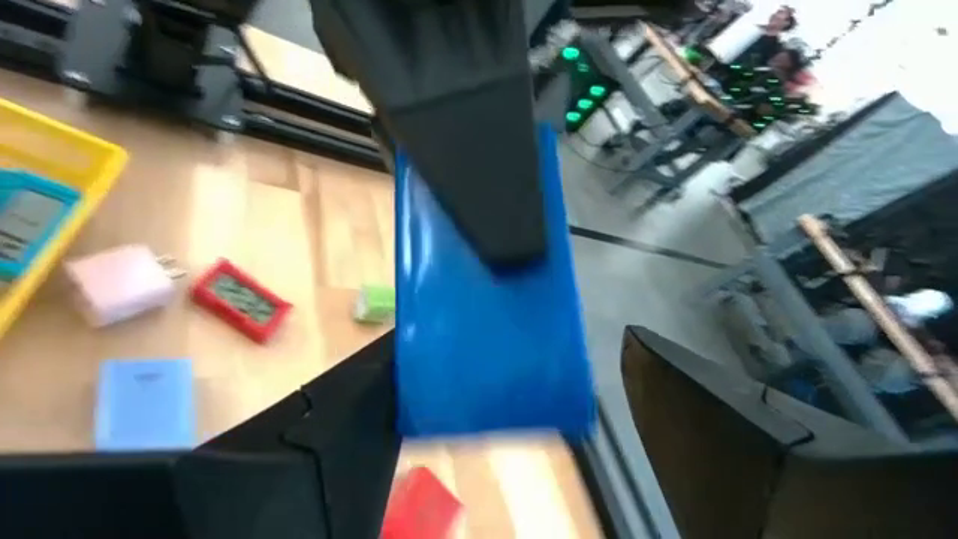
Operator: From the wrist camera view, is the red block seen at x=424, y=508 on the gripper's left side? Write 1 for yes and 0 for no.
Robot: 1
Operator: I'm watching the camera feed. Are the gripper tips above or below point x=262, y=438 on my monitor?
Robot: above
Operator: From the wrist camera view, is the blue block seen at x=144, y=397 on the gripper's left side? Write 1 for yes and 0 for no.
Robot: 1
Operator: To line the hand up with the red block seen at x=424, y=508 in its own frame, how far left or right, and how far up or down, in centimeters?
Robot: left 5 and down 21
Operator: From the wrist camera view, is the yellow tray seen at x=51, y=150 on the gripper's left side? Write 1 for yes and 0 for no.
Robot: 1
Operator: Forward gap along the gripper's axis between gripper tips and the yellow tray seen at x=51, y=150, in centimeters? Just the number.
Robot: 21
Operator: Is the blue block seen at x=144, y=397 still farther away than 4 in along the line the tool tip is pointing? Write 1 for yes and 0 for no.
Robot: 1
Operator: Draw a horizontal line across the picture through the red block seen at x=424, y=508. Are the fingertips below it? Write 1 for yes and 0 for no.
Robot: 0
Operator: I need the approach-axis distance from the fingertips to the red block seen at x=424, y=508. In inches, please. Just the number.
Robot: 6
